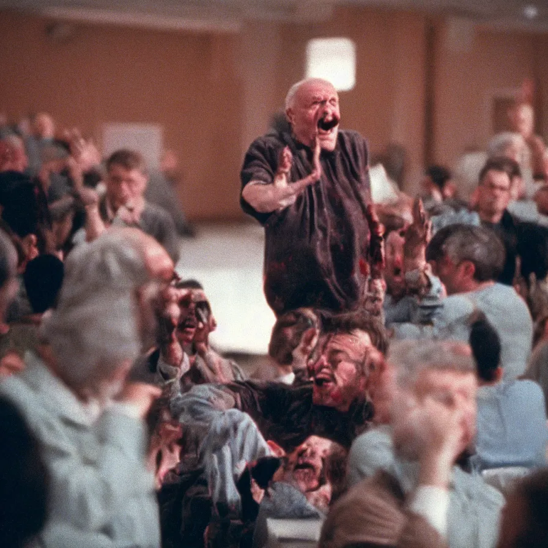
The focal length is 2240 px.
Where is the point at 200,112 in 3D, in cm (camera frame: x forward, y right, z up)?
(3250, -106, 234)

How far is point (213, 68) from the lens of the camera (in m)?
32.4

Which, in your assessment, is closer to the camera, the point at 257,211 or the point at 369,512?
the point at 369,512

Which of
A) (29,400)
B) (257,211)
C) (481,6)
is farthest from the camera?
(481,6)

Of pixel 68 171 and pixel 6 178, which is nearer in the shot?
pixel 6 178

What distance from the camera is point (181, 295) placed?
617 centimetres

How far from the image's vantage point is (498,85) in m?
29.4

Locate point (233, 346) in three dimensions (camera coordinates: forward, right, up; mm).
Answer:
(12750, -231, -412)

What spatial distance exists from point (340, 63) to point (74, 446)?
852 inches

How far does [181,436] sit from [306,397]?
1.49ft

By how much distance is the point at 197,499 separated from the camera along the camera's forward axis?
5703mm

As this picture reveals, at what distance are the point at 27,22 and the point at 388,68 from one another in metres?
5.12

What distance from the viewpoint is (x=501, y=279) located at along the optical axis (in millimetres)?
8820

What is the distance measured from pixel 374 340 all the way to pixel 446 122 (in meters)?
22.4

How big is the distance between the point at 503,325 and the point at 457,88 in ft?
69.5

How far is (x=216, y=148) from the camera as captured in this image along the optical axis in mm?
33031

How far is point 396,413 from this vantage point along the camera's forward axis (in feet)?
13.0

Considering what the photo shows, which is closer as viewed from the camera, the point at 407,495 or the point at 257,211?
the point at 407,495

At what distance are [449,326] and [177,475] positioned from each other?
3.54 feet

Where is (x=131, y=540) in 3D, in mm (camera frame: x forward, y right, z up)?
(3937, -251, -468)

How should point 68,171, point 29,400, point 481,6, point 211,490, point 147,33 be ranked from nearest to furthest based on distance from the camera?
point 29,400 < point 211,490 < point 68,171 < point 481,6 < point 147,33

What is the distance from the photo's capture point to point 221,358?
6.78 metres

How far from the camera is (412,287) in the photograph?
6.72m
